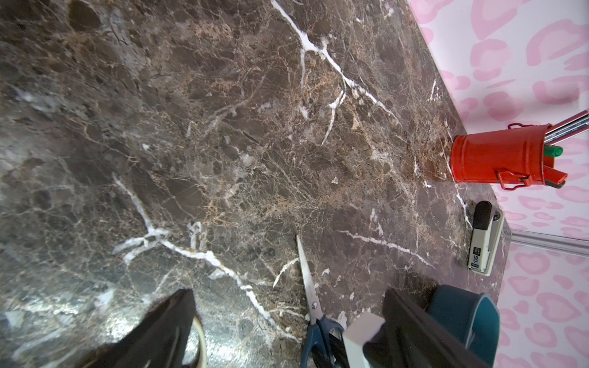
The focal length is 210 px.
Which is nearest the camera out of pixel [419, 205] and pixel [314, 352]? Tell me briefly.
Pixel [314, 352], it seems.
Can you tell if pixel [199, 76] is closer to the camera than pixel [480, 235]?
yes
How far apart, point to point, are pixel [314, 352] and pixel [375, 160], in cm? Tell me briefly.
About 23.0 centimetres apart.
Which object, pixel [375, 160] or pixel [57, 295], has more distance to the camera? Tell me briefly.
Pixel [375, 160] is further.
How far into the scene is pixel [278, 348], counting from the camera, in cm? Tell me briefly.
About 21.2 centimetres from the camera.
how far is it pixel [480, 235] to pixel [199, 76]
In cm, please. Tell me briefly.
Roughly 60.3 centimetres.
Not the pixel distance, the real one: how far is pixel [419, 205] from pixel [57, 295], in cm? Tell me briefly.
Looks like 42.5 centimetres.
